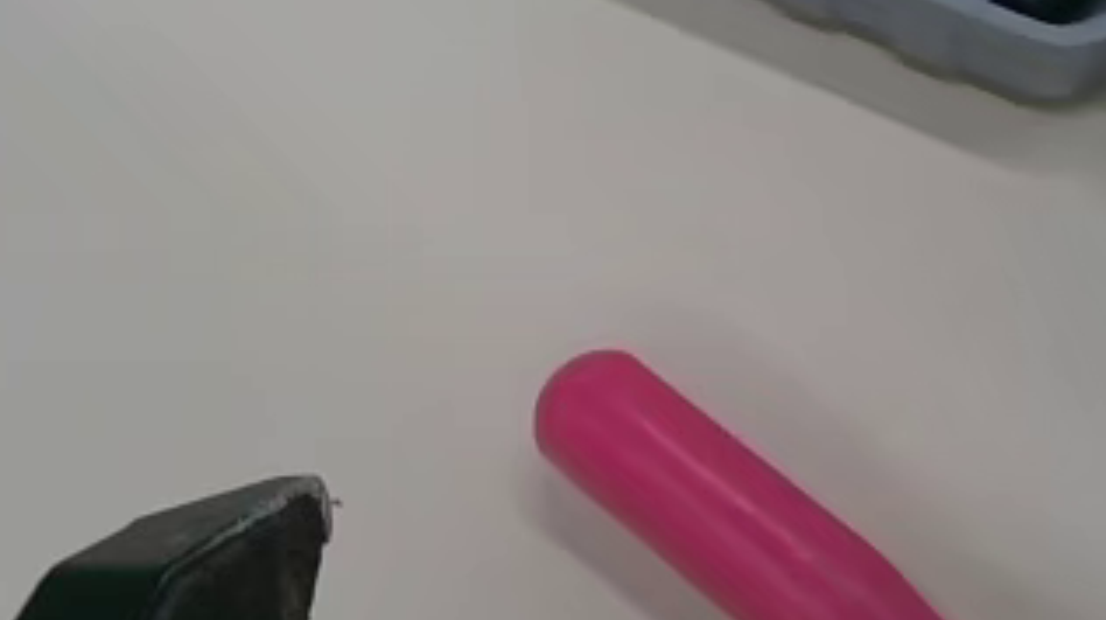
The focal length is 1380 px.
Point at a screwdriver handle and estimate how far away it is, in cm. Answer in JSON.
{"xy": [761, 548], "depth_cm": 19.5}
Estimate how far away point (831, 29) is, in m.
0.254
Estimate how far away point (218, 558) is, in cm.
7.9
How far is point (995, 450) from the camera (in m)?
0.214
